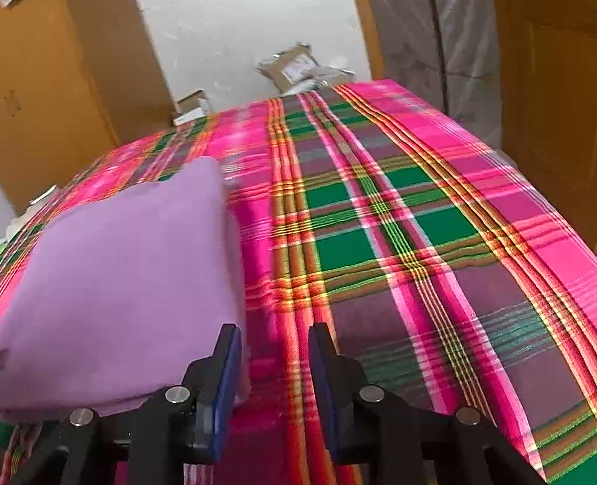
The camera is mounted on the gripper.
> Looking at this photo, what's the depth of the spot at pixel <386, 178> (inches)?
11.1 inches
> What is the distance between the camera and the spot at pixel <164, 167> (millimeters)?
458 millimeters
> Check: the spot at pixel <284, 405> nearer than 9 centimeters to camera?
no
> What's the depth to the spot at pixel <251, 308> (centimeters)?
19.3 centimeters
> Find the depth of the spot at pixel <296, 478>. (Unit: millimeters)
107 millimeters
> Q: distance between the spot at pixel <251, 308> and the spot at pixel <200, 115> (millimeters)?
1358 millimeters
